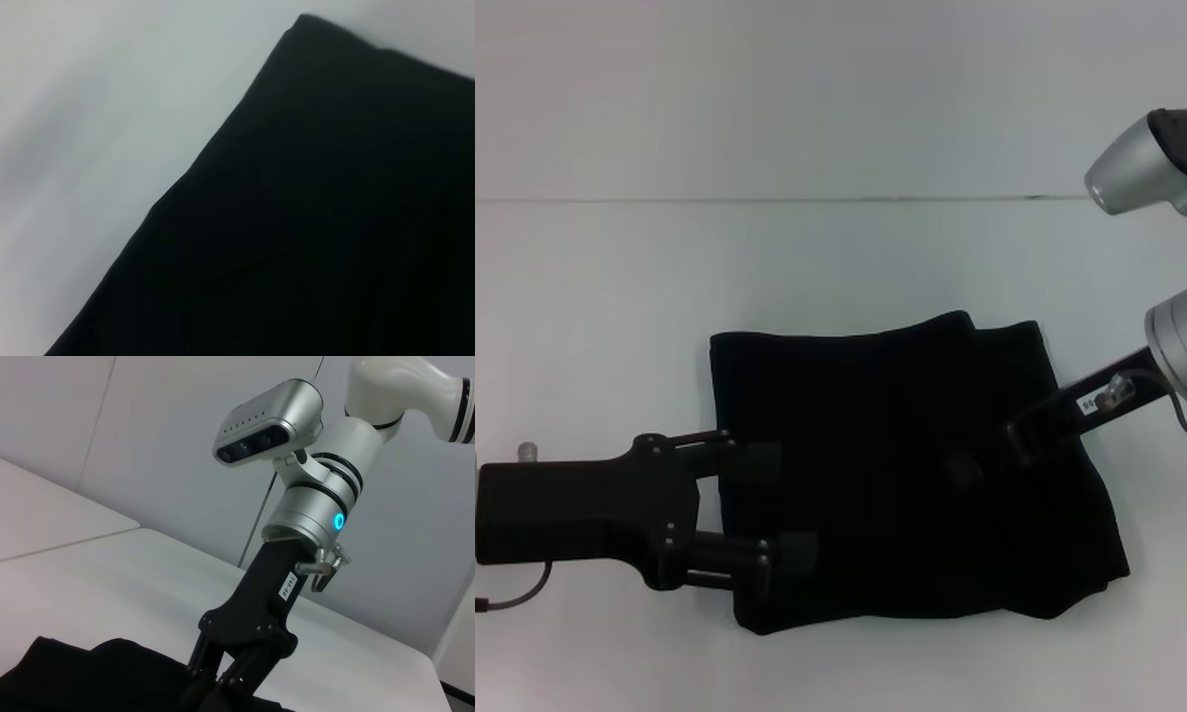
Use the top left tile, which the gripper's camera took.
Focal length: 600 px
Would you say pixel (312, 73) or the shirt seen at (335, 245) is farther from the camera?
pixel (312, 73)
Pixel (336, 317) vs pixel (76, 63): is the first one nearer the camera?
yes
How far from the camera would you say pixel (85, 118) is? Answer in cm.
39.2
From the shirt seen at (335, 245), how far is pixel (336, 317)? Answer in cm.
3.3
